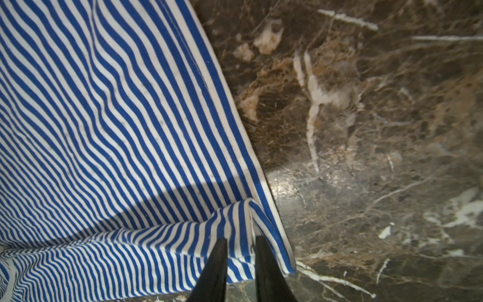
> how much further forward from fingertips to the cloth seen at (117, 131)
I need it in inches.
2.2 in
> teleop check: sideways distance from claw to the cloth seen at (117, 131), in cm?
left by 9.3 cm
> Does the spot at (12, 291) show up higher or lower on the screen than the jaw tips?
lower
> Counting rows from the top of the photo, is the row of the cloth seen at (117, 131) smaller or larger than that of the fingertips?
smaller
